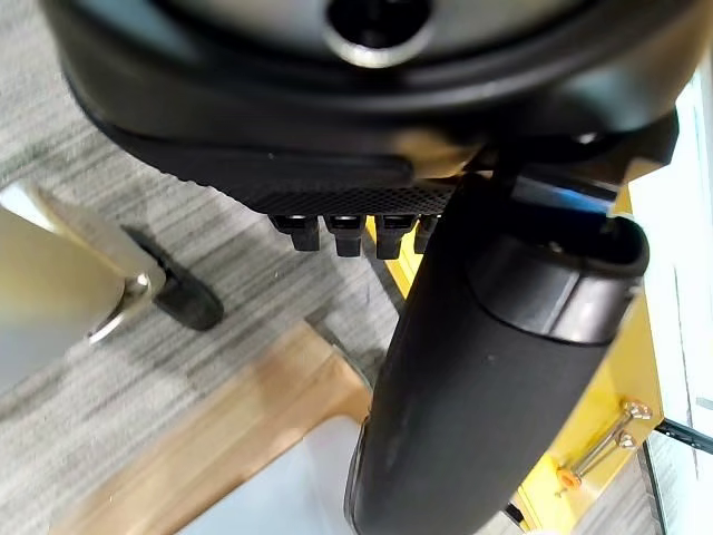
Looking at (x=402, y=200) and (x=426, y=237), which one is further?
(x=426, y=237)

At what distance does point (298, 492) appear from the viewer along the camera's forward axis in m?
0.370

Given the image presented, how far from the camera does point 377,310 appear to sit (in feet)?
2.160

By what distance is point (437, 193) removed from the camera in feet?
0.316

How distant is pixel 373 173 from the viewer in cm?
5.9

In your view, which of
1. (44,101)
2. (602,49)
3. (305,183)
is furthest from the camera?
(44,101)

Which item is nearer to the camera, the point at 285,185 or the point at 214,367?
the point at 285,185

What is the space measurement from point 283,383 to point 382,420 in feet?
1.402

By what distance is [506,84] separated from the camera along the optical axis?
0.044 meters

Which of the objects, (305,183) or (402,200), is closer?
(305,183)

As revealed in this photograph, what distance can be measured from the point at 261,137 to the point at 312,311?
567 millimetres

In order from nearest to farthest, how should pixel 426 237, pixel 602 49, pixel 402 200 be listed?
1. pixel 602 49
2. pixel 402 200
3. pixel 426 237

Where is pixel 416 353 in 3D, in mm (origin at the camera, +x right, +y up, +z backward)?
(9, -15, -69)

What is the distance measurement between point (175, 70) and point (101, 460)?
0.703 meters

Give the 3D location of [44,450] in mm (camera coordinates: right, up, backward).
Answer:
(-503, -254, -499)

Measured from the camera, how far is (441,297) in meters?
0.063

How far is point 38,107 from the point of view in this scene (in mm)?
429

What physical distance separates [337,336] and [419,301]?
0.573 metres

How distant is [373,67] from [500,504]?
95 millimetres

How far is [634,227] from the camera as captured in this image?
0.060m

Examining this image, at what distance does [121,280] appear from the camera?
236 millimetres

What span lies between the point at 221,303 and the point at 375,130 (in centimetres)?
56.0

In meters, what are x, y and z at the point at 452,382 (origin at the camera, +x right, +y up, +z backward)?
(0.015, -0.020, -0.066)
